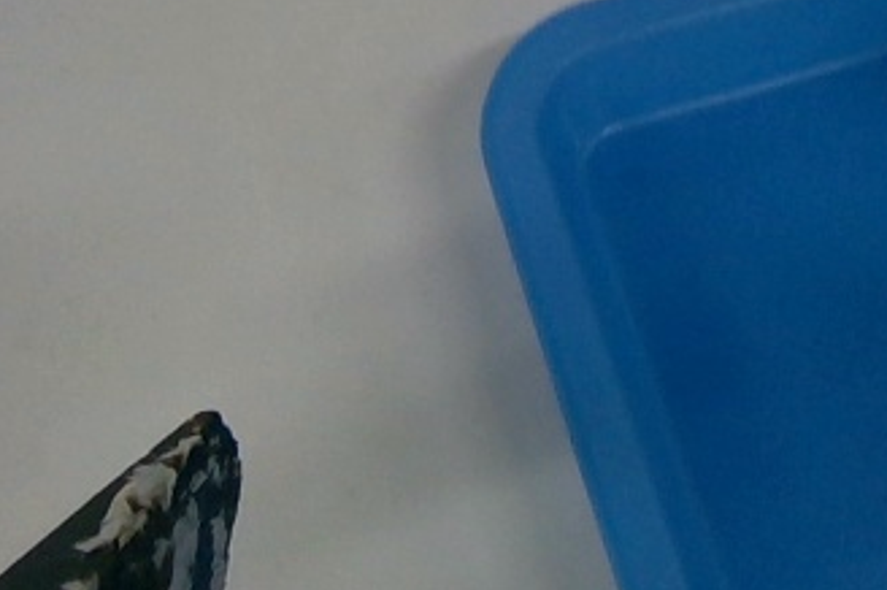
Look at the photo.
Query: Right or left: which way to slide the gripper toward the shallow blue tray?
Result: right
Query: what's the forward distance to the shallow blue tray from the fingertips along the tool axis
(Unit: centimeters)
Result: Estimated 13.8 centimeters.
